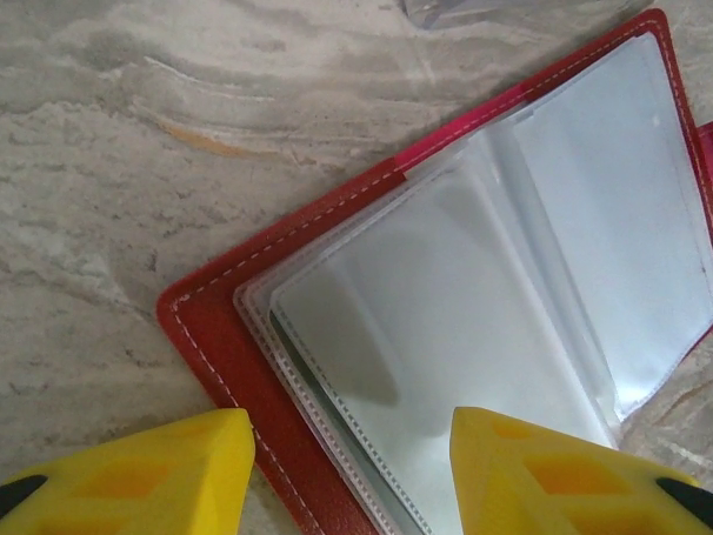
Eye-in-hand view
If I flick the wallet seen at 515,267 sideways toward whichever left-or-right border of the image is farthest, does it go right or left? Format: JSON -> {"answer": "left"}
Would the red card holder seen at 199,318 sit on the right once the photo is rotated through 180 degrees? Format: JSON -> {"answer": "yes"}
